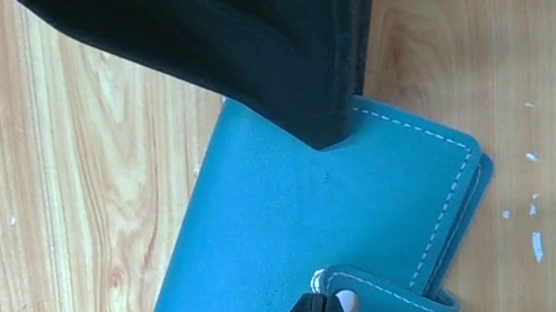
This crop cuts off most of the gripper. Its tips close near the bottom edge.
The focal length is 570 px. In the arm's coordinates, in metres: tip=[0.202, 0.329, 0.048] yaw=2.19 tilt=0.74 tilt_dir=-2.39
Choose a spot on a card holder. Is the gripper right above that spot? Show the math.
Card holder: at (341, 218)
Where the gripper would land: (335, 283)
Gap right in the image ≈ 0.004 m
Gap up in the image ≈ 0.023 m
Image right, in the arm's axes = (cos(yaw), sin(yaw)) = (cos(2.19), sin(2.19)) = (-0.580, 0.814)
Image up, in the arm's axes = (-sin(yaw), cos(yaw)) = (-0.814, -0.580)
Move = gap right * image right + gap up * image up = 0.004 * (-0.580, 0.814) + 0.023 * (-0.814, -0.580) = (-0.021, -0.010) m
New position = tip + move = (0.202, 0.329) + (-0.021, -0.010) = (0.181, 0.319) m
Distance to move = sqrt((-0.021)^2 + (-0.010)^2) = 0.023 m
Lined up (within 0.02 m)? 0.023 >= 0.02, so no
